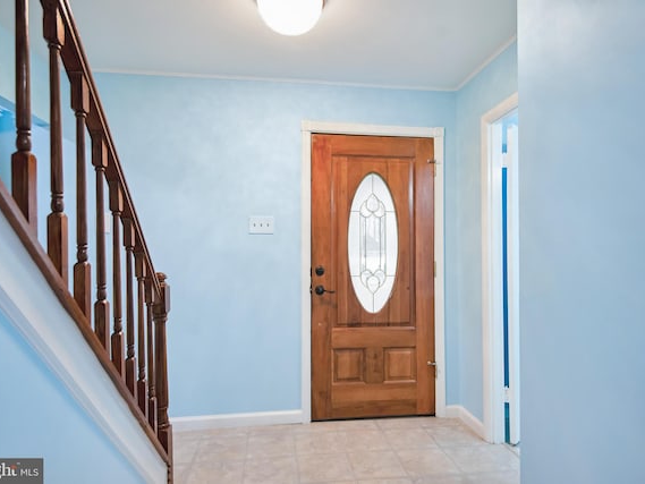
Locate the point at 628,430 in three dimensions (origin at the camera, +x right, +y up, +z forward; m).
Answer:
(0.73, -0.45, 0.89)

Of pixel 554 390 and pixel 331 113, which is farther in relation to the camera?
pixel 331 113

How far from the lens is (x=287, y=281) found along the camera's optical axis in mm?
2627

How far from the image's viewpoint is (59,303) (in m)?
0.96

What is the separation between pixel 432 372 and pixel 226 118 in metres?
2.30

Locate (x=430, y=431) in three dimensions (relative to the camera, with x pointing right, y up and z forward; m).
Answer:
(0.71, -1.25, 2.50)

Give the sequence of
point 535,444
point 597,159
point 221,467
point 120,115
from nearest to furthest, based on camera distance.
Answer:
point 597,159
point 535,444
point 221,467
point 120,115

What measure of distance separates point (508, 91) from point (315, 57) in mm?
1150

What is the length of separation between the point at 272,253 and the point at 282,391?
0.96 metres

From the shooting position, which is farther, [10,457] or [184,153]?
[184,153]

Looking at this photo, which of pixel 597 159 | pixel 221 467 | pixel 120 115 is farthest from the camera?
pixel 120 115

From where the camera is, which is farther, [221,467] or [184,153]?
[184,153]

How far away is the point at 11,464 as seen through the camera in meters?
1.00

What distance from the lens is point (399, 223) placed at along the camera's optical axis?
2.72 metres

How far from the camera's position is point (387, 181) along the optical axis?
8.89 feet

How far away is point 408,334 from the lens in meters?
2.72

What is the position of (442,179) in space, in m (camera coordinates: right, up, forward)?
(0.87, 0.45, 2.74)

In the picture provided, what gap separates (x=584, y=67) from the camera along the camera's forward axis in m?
1.01

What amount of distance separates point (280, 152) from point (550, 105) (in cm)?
179

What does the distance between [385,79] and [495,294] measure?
160 centimetres

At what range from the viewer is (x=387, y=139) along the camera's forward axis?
2701mm

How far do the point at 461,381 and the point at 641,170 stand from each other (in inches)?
86.7

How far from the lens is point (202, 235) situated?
256 centimetres
